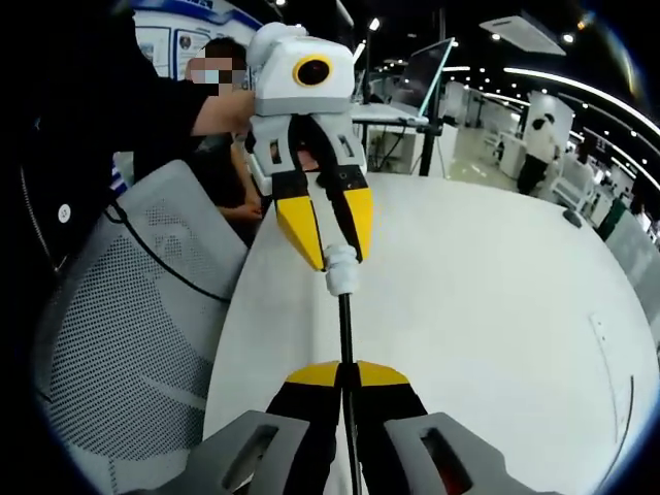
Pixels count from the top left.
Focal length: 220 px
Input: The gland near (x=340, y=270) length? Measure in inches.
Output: My estimate is 1.1 in.
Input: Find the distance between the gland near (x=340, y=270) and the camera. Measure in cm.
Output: 12.5 cm, roughly.
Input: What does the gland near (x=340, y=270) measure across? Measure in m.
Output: Looks like 0.018 m.
